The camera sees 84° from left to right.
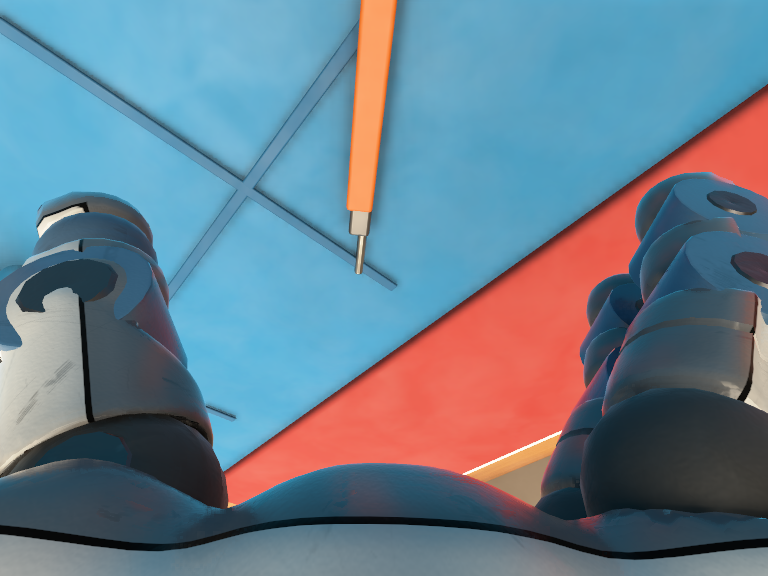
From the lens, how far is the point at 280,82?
0.585ft

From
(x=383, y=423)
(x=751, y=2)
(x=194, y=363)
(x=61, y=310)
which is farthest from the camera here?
(x=383, y=423)

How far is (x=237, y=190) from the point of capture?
0.687 ft

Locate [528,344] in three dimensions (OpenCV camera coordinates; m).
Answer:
(0.095, 0.037, 0.278)

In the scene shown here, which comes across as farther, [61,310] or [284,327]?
[284,327]

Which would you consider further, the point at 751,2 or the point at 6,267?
the point at 6,267

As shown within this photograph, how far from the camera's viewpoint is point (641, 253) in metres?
0.096

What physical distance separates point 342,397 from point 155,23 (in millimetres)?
251

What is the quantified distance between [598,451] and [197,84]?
0.197 meters

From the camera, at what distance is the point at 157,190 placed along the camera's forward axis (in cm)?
21.3

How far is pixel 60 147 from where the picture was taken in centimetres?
19.8

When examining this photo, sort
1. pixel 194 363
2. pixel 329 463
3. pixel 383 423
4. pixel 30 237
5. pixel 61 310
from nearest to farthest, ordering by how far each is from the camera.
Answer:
1. pixel 61 310
2. pixel 30 237
3. pixel 194 363
4. pixel 383 423
5. pixel 329 463

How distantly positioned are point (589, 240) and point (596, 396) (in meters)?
0.151

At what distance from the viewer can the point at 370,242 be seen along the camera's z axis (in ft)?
0.766

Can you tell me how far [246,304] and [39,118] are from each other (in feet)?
0.440

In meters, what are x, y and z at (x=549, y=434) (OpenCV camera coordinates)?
(0.139, 0.123, 0.355)

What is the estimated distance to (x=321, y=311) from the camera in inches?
10.64

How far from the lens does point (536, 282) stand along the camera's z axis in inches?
9.51

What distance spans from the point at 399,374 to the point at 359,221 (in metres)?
0.131

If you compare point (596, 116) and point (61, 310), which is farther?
point (596, 116)

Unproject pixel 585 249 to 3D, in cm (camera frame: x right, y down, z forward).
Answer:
(10.8, -2.1, 22.5)

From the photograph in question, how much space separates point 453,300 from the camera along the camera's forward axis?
26.3cm

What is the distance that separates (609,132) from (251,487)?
434 millimetres
